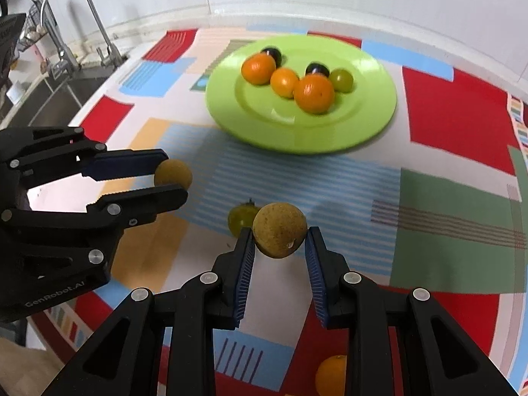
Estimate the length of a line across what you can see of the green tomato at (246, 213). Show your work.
True size ≈ 2.6 cm
Endpoints: (228, 227), (257, 206)
Apparent size = √((257 − 228)² + (227 − 206)²) = 36 px
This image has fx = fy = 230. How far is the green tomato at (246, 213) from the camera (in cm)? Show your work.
Depth = focal length × true size ÷ apparent size = 230 × 2.6 ÷ 36 = 16.6 cm
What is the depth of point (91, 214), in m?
0.08
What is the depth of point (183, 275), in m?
0.16
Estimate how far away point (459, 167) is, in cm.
19.7
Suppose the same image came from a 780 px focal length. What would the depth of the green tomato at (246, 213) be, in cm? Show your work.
Depth = focal length × true size ÷ apparent size = 780 × 2.6 ÷ 36 = 56.3 cm
